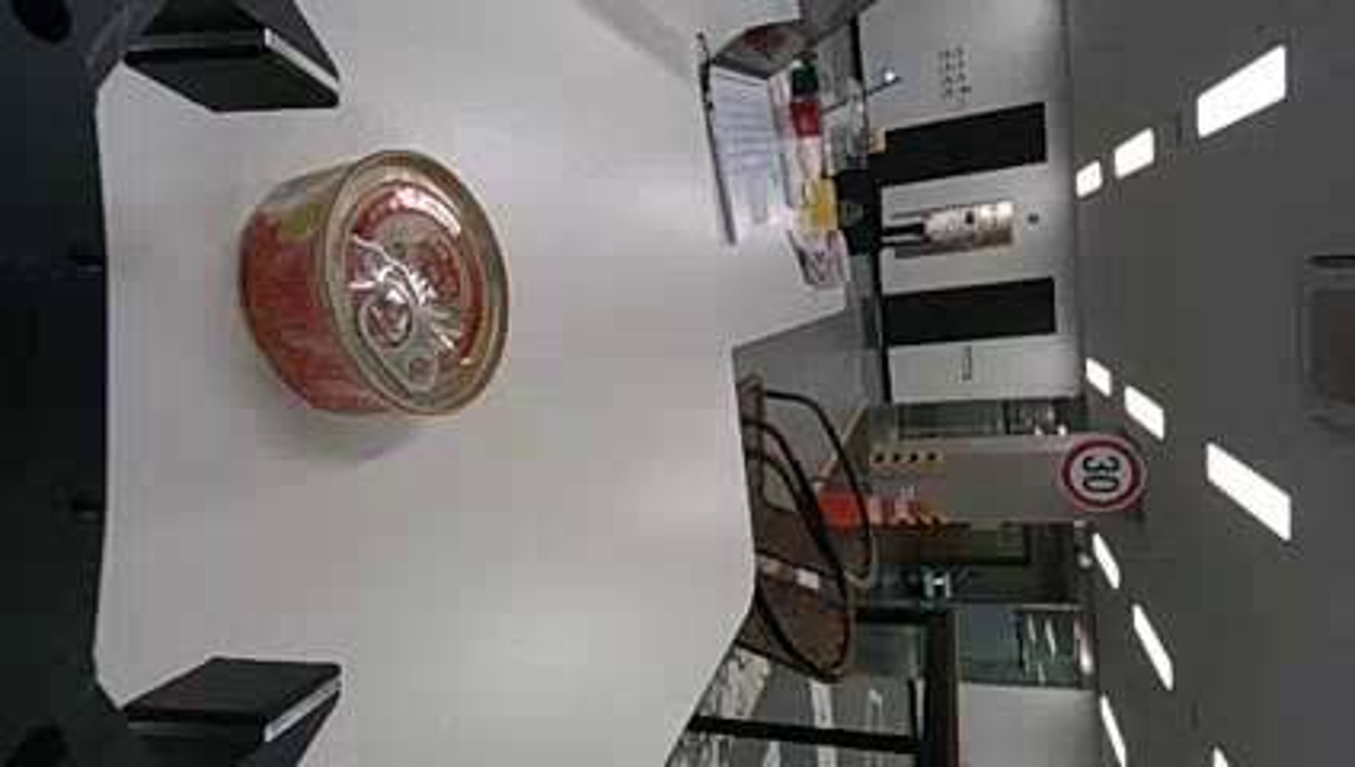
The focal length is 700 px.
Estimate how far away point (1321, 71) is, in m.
3.23
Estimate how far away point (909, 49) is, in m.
7.48
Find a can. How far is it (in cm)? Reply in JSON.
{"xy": [378, 282], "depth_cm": 18.7}
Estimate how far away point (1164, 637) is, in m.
5.41
